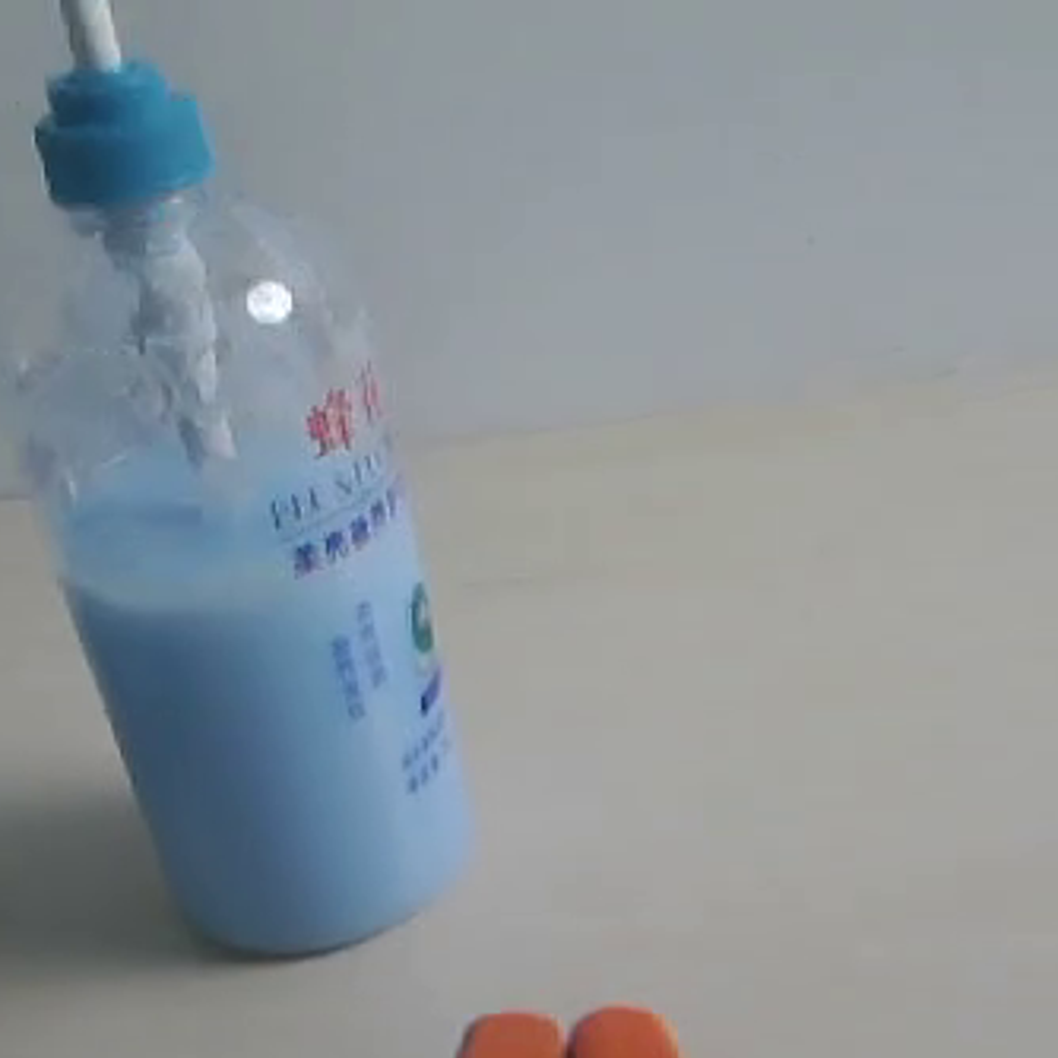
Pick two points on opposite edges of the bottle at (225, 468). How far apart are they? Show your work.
Real span ≈ 7.9 cm
Edge pixels: (46, 511), (389, 430)
Apparent span = √((389 − 46)² + (511 − 430)²) = 352 px
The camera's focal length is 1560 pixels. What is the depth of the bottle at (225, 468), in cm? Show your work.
Depth = focal length × real span / apparent span = 1560 × 7.9 / 352 = 35.0 cm
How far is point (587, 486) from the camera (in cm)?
63.9
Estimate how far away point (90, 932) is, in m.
0.44
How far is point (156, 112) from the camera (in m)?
0.33
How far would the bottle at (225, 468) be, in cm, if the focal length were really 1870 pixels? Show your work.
Depth = focal length × real span / apparent span = 1870 × 7.9 / 352 = 42.0 cm
